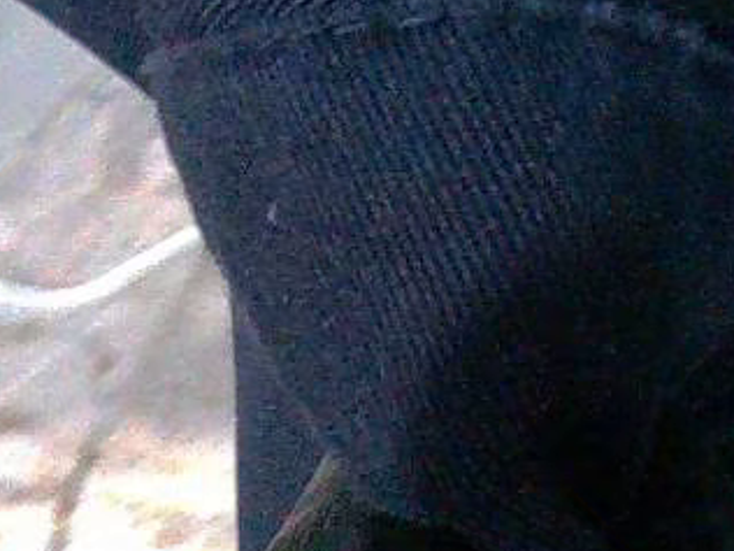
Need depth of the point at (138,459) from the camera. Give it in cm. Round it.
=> 96 centimetres.
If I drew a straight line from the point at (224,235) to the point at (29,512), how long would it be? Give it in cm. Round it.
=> 98 centimetres.
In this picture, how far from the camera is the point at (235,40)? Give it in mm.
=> 59 millimetres.
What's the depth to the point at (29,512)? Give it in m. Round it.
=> 0.96 metres.
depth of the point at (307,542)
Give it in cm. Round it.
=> 6 centimetres.
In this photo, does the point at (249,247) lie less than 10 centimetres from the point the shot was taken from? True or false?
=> True.
